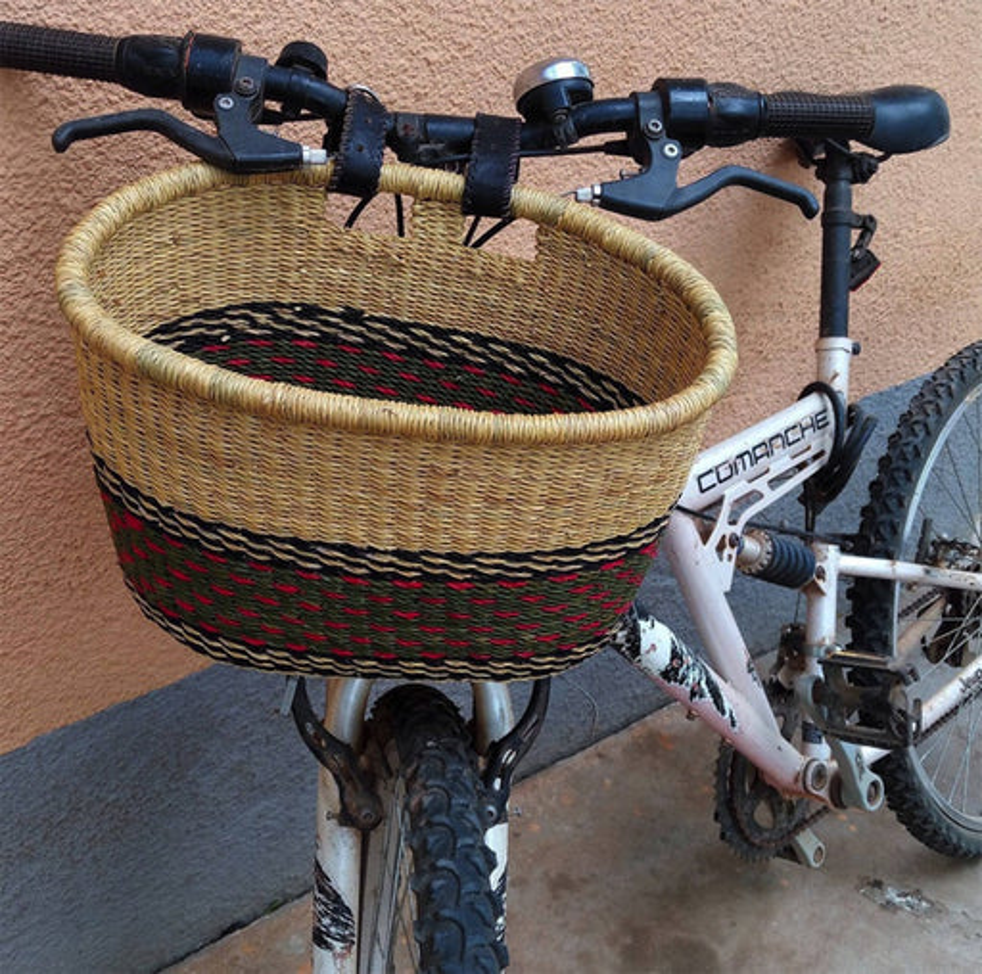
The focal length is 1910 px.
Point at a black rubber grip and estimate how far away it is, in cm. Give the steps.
Location: (818, 115)
Edge pixels: (764, 115), (875, 115)
Apparent size = 875 − 764 = 111 px
Physical size ≈ 7.8 cm
Distance = focal length × physical size ÷ apparent size = 1910 × 7.8 ÷ 111 = 134.2 cm
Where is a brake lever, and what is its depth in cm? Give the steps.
Location: (227, 121)
Edge pixels: (60, 125), (325, 152)
Apparent size = √((325 − 60)² + (152 − 125)²) = 266 px
Physical size ≈ 15.8 cm
Distance = focal length × physical size ÷ apparent size = 1910 × 15.8 ÷ 266 = 113.5 cm
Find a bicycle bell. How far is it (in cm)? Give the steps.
Location: (553, 92)
Edge pixels: (520, 114), (587, 68)
Apparent size = √((587 − 520)² + (114 − 68)²) = 81 px
Physical size ≈ 5.1 cm
Distance = focal length × physical size ÷ apparent size = 1910 × 5.1 ÷ 81 = 120.3 cm
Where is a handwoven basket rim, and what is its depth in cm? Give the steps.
Location: (390, 411)
Edge pixels: (56, 278), (735, 359)
Apparent size = √((735 − 56)² + (359 − 278)²) = 684 px
Physical size ≈ 35.2 cm
Distance = focal length × physical size ÷ apparent size = 1910 × 35.2 ÷ 684 = 98.3 cm
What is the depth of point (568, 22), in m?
1.56
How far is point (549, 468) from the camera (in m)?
0.98
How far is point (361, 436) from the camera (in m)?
0.96
